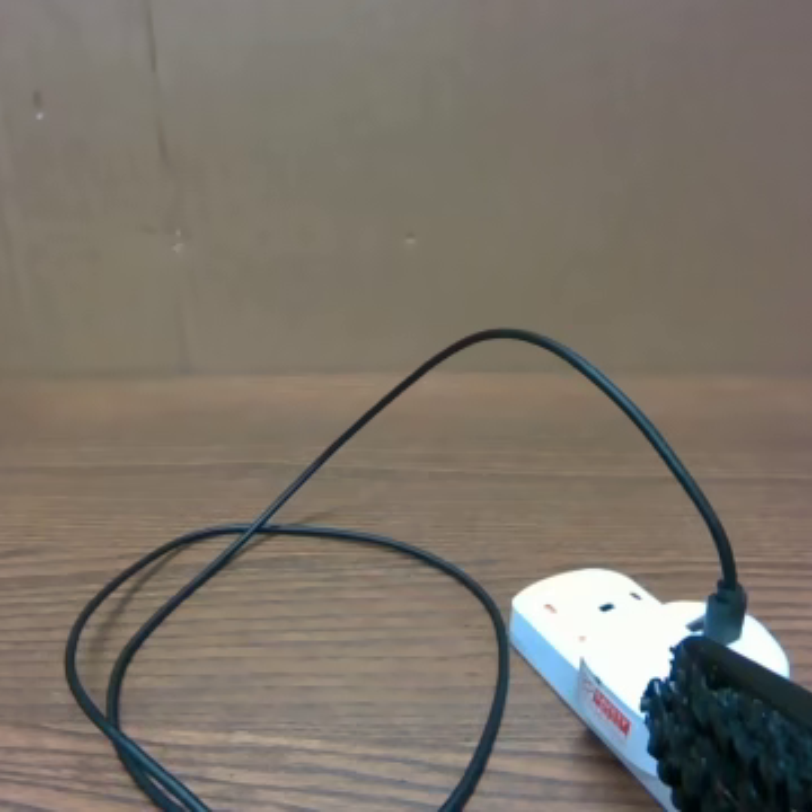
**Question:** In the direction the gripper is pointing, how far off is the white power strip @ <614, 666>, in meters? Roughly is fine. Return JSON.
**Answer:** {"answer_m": 0.13}

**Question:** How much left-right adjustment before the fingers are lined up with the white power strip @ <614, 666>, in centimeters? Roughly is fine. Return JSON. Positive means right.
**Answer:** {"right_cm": 11}

